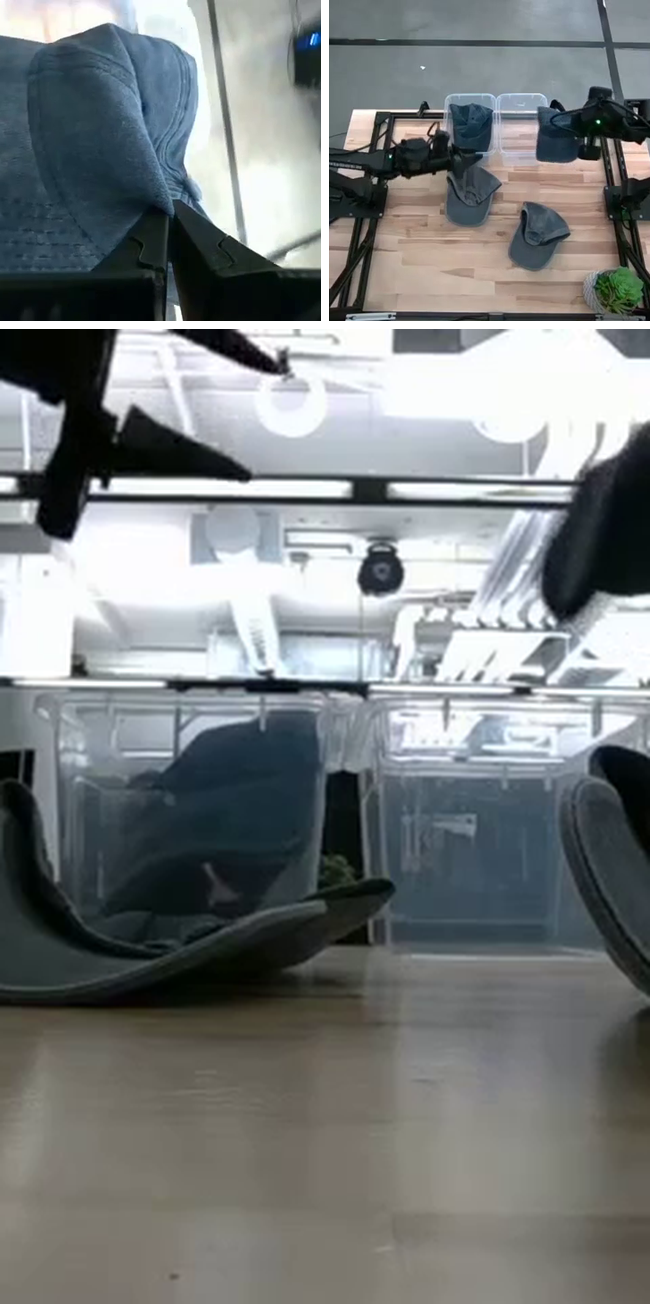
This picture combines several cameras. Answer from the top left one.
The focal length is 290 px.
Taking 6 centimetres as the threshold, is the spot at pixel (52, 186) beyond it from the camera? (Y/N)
Y

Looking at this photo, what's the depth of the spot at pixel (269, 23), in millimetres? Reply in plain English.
Along the camera's viewing axis, the spot at pixel (269, 23) is 2428 millimetres out.

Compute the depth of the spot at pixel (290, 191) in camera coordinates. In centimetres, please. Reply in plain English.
From the lens, the spot at pixel (290, 191) is about 240.4 centimetres away.

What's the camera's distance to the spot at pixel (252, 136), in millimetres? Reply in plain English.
The distance between the lens and the spot at pixel (252, 136) is 2154 millimetres.

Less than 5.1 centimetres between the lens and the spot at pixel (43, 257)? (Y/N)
N

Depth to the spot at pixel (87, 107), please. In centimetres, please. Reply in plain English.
In camera coordinates, the spot at pixel (87, 107) has a depth of 11.6 centimetres.

